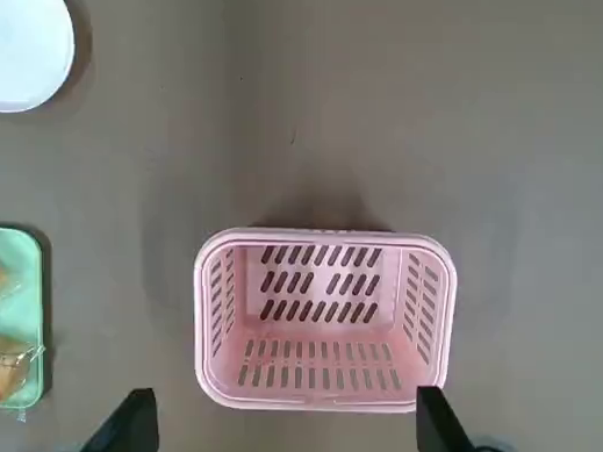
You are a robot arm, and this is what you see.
How far is the basket at <327, 317> located from the spot at <574, 343> (millimeters)? Roughly is fine. Number only.
Answer: 362
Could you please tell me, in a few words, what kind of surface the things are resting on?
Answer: A plain grey-brown surface
how far away is the spot at <462, 307> from the camera in this shot
I need it in millimeters. Roughly is fine. Number only.
Answer: 628
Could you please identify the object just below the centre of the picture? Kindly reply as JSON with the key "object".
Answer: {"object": "pink plastic basket"}
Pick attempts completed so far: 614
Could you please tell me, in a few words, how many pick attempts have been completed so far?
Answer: 614 pick attempts
Not the pixel distance, the real one: how far is the spot at <335, 366> from the spot at <383, 336> (millimeters)? Roughly is fine. Number only.
Answer: 102
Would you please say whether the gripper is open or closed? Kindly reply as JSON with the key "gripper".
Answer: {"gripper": "open"}
